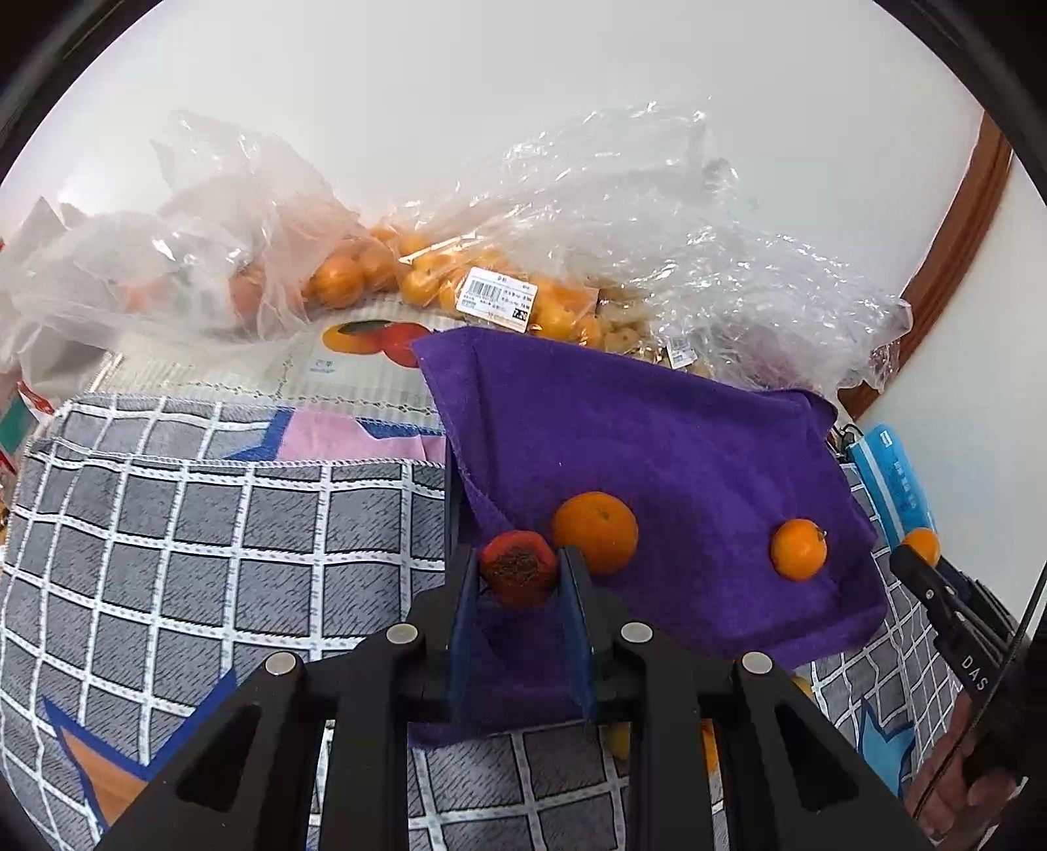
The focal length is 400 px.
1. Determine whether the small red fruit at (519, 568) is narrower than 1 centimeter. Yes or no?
no
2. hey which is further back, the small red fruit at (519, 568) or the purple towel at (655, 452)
purple towel
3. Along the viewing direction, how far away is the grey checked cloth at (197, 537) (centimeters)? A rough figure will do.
14
